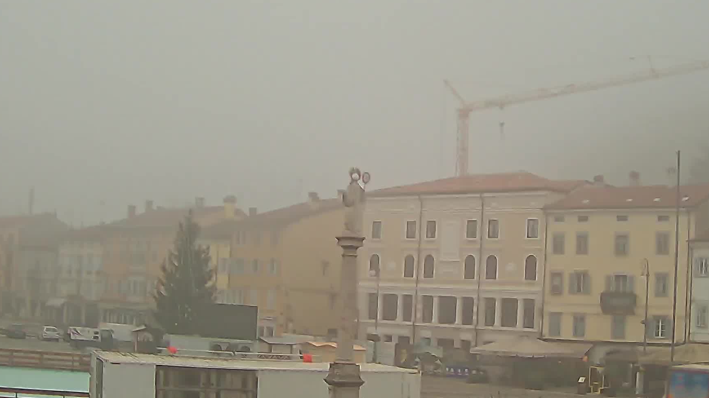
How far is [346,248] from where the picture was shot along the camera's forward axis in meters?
26.7

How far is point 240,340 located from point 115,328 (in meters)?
18.6

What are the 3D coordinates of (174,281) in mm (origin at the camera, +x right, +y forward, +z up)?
(-11145, 67214, -5179)

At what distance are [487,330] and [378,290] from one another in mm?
8477

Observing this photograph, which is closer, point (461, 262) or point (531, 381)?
point (531, 381)

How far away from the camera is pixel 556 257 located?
61.7m

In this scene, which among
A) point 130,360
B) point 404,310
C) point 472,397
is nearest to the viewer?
point 130,360

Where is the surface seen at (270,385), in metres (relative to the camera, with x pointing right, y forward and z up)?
(-2.41, 31.17, -5.41)

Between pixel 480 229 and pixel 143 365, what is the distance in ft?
119

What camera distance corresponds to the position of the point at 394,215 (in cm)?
6927

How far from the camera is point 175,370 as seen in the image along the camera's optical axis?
32.0 meters

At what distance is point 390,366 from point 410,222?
35427mm

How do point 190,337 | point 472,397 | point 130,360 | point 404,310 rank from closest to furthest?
point 130,360 → point 472,397 → point 190,337 → point 404,310

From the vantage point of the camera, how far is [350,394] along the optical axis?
26485 millimetres

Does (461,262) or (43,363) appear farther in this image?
(461,262)

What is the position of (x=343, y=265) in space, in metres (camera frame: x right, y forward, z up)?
(-0.25, 26.90, -1.67)

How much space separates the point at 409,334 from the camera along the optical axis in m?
67.2

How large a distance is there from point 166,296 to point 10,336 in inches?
535

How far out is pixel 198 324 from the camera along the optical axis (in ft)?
208

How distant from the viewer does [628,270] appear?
190 feet

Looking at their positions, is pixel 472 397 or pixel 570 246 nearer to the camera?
pixel 472 397

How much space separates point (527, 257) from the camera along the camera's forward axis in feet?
207

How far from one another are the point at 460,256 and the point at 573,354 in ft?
37.6
